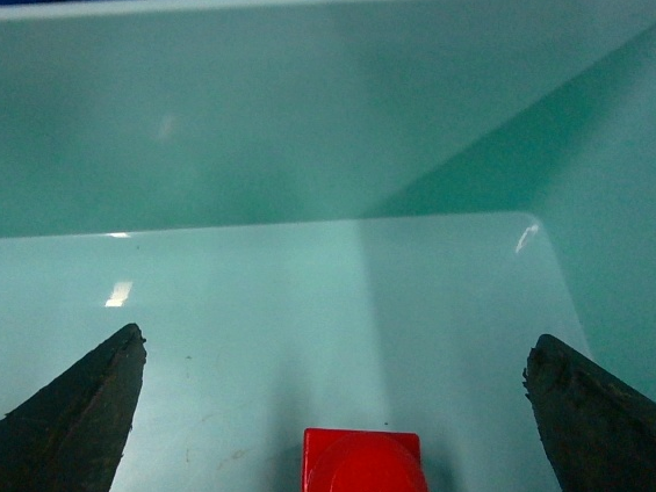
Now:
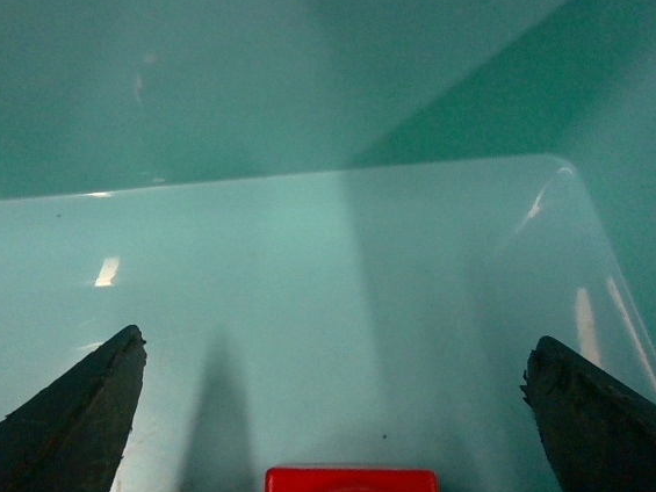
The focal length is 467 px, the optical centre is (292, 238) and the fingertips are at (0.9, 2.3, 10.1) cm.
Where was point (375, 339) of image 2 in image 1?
[379, 350]
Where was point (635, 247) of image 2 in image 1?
[584, 289]
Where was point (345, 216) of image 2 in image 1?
[359, 255]
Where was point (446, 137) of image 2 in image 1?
[444, 195]
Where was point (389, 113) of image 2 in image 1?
[402, 176]
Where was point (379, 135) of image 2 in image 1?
[393, 192]
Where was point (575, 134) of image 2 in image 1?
[543, 195]
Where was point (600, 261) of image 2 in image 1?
[559, 299]
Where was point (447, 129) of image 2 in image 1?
[446, 188]
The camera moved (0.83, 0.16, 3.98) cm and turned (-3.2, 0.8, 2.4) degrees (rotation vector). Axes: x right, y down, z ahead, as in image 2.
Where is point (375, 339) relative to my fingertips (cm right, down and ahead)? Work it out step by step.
Match in image 1: (379, 350)
Lens distortion: small
With the camera's turn undone = (379, 350) rotated by (3.2, -0.8, -2.4) degrees = (375, 319)
Disparity in y = 319 - 339 = -20 px
Pixels from centre = 319 - 238 = 81 px
Depth = (focal length * move down - pixels from centre * move ahead) / disparity = (467 * 0.16 - 81 * 3.98) / (-20) = (74.72 - 322.38) / (-20) = -247.66 / (-20) = 12.4 cm
Right of the camera = (x - centre x) * depth / focal length = (375 - 292) * 12.4 / 467 = 2.2 cm
Down from the camera = (y - centre y) * depth / focal length = (339 - 238) * 12.4 / 467 = 2.7 cm
Offset = (right, down, depth) - fingertips = (2.2, 2.7, 12.4) - (0.9, 2.3, 10.1) = (1.3, 0.4, 2.3) cm
Would the fingertips close on that exact spot? no
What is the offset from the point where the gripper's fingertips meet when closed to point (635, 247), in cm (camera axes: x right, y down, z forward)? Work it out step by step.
Match in image 1: (584, 289)
Lens distortion: small
With the camera's turn undone = (584, 289) rotated by (3.2, -0.8, -2.4) degrees = (575, 250)
Disparity in x = 575 - 635 = -60 px
Pixels from centre = 575 - 292 = 283 px
Depth = (focal length * move right - pixels from centre * move ahead) / disparity = (467 * 0.83 - 283 * 3.98) / (-60) = (387.61 - 1126.34) / (-60) = -738.73 / (-60) = 12.3 cm
Right of the camera = (x - centre x) * depth / focal length = (635 - 292) * 12.3 / 467 = 9.0 cm
Down from the camera = (y - centre y) * depth / focal length = (247 - 238) * 12.3 / 467 = 0.2 cm
Offset = (right, down, depth) - fingertips = (9.0, 0.2, 12.3) - (0.9, 2.3, 10.1) = (8.1, -2.1, 2.2) cm
Would the fingertips close on that exact spot? no
